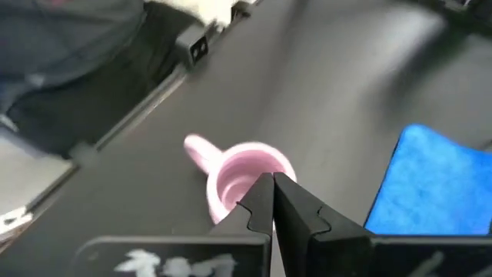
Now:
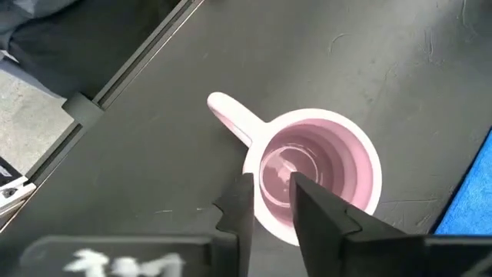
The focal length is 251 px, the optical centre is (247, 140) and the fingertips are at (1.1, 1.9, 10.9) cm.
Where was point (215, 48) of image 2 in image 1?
[191, 112]
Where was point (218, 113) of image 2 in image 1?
[190, 149]
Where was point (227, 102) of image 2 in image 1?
[198, 140]
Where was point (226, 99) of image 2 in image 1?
[197, 139]
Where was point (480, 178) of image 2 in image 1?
[384, 204]
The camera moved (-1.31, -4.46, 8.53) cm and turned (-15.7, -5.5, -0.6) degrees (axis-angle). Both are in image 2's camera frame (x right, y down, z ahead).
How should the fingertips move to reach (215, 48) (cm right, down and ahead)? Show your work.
Same point in image 1: (191, 112)
Lens distortion: small, but the point shifts too little to triangulate reliably
Depth: about 27.4 cm
Right of the camera = (x - centre x) * depth / focal length = (215 - 247) * 27.4 / 251 = -3.5 cm
Down from the camera = (y - centre y) * depth / focal length = (48 - 140) * 27.4 / 251 = -10.0 cm
From the fingertips = (right, down, depth) - fingertips = (-3.5, -10.0, 27.4) - (1.1, 1.9, 10.9) = (-4.6, -11.9, 16.5) cm
Between the fingers? no
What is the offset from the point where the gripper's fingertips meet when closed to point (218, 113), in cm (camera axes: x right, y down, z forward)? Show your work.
Same point in image 1: (190, 149)
Lens distortion: small
Without the rotation = (190, 149) rotated by (15.7, 5.5, 0.6) degrees = (214, 79)
Shift in y = 79 - 113 = -34 px
Pixels from centre = 79 - 140 = -61 px
Depth = (focal length * move down - pixels from centre * move ahead) / shift = (251 * (-4.46) - (-61) * 8.53) / (-34) = (-1119.46 - (-520.33)) / (-34) = -599.13 / (-34) = 17.6 cm
Right of the camera = (x - centre x) * depth / focal length = (218 - 247) * 17.6 / 251 = -2.0 cm
Down from the camera = (y - centre y) * depth / focal length = (113 - 140) * 17.6 / 251 = -1.9 cm
From the fingertips = (right, down, depth) - fingertips = (-2.0, -1.9, 17.6) - (1.1, 1.9, 10.9) = (-3.1, -3.8, 6.7) cm
Between the fingers? no
